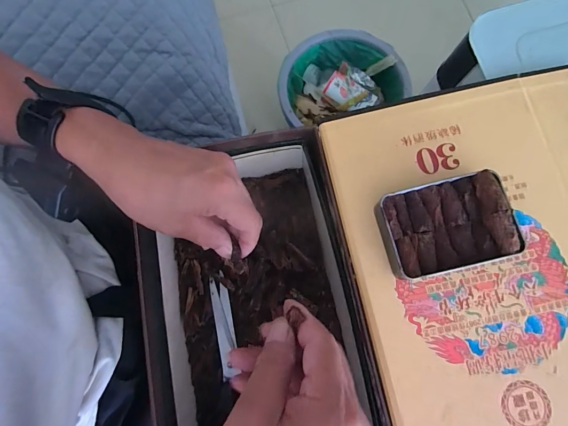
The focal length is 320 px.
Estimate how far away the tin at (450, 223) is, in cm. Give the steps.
Opposite edges: (383, 242), (512, 208)
Real size ≈ 9.9 cm
Size in pixels = √((512 - 383)² + (242 - 208)²) = 133 px
Distance = focal length × real size / size in pixels = 320 × 9.9 / 133 = 23.8 cm
